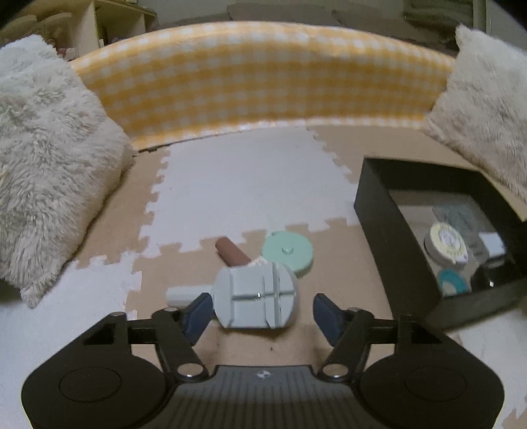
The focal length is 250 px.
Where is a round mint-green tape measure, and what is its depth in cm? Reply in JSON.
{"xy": [286, 247], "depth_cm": 22.9}
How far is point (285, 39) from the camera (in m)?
0.316
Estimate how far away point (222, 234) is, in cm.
26.7
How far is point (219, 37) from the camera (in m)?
0.301
